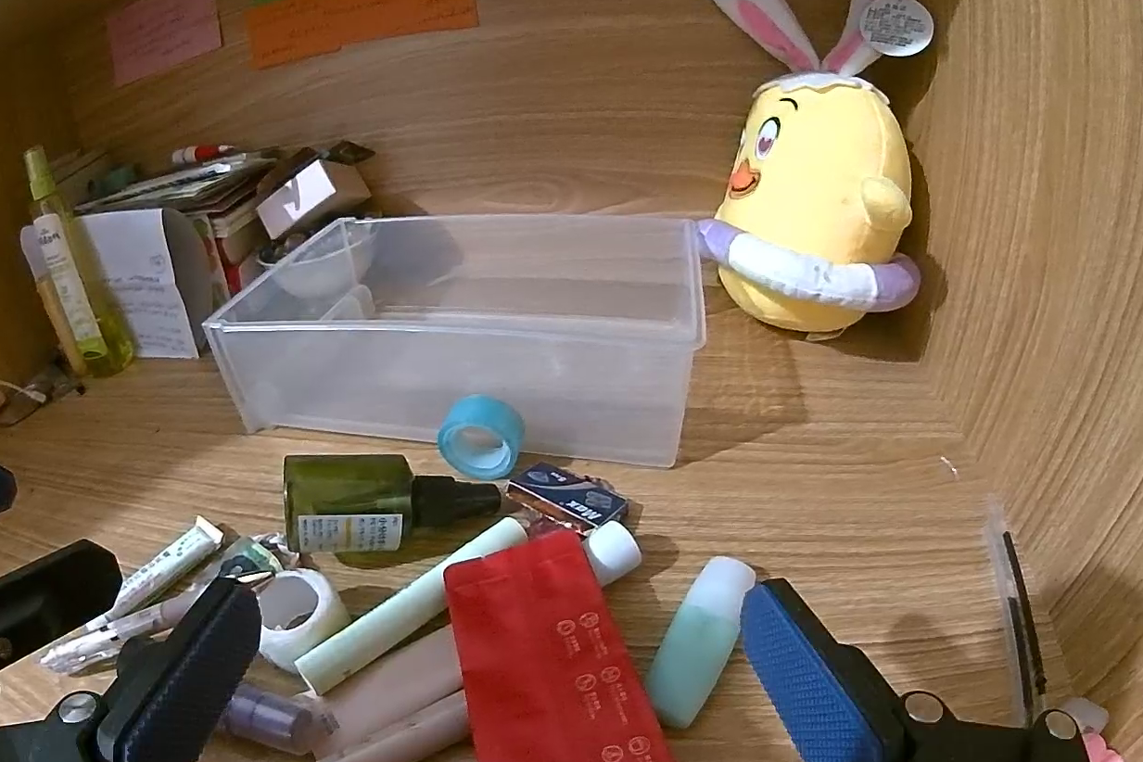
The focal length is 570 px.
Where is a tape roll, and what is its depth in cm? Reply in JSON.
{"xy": [478, 436], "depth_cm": 26.8}
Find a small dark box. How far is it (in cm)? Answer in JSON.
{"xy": [568, 506], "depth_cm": 23.7}
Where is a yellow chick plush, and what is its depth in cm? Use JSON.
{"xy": [815, 218], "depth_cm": 27.2}
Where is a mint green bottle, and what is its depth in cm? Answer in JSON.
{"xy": [697, 644], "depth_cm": 17.8}
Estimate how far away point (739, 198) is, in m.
0.32
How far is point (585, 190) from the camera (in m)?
0.44
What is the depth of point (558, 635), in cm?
17.7
